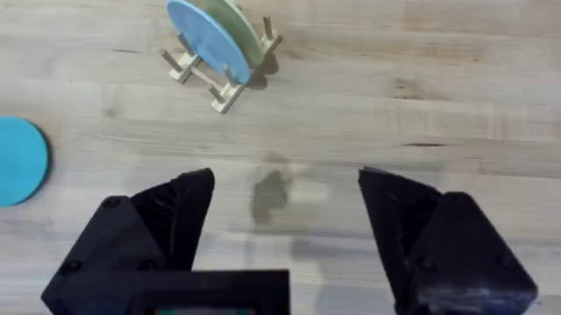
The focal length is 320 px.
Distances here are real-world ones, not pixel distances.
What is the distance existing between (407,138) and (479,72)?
130 millimetres

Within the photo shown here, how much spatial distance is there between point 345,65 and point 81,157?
0.362 meters

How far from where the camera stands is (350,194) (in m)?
0.402

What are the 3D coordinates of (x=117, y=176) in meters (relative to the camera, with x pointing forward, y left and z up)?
(0.409, 0.212, -0.030)

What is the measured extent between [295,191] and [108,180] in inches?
9.42

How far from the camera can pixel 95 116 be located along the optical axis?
0.416m

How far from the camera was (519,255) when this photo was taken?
1.287 feet

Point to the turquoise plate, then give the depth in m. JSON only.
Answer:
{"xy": [18, 161], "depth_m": 0.407}

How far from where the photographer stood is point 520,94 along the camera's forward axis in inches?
16.22

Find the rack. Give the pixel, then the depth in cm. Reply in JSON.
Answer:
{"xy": [230, 93], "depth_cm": 40.1}

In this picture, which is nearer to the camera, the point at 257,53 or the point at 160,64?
the point at 257,53

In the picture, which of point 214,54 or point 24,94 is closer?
point 214,54

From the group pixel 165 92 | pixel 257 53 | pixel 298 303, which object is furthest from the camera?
pixel 165 92

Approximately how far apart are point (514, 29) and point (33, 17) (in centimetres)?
64.1

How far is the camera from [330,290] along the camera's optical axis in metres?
0.392

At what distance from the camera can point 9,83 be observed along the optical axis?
42.2 centimetres

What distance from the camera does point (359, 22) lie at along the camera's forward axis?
42.4cm

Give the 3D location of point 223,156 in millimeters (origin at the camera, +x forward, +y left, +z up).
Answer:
(409, 77, -4)

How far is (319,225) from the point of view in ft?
1.310
